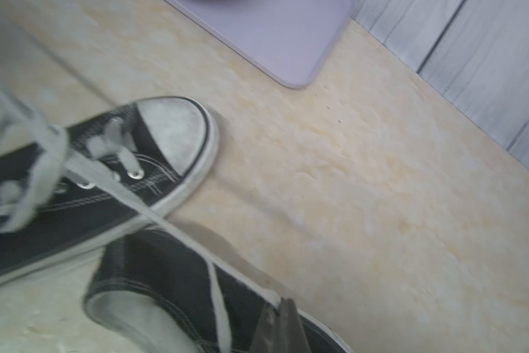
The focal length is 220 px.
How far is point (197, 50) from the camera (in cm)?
25.0
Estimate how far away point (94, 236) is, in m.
0.15
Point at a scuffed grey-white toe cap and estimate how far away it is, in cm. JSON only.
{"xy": [176, 119], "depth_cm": 18.3}
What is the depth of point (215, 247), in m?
0.19
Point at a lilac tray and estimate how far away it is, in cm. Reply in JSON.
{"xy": [280, 23], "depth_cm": 30.4}
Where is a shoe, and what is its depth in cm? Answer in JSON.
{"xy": [44, 215], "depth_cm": 14.1}
